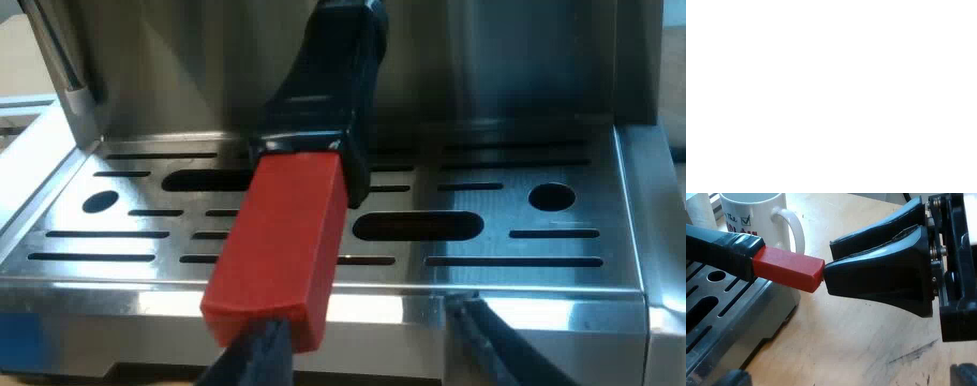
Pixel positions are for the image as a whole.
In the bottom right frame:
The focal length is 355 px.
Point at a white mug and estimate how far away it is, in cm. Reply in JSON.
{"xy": [756, 206], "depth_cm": 42.6}
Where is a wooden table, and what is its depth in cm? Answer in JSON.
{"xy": [874, 358], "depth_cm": 38.2}
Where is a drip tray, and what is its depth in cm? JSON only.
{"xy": [703, 311], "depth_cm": 35.6}
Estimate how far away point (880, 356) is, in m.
0.385
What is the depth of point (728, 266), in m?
0.247
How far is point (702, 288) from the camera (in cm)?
36.9
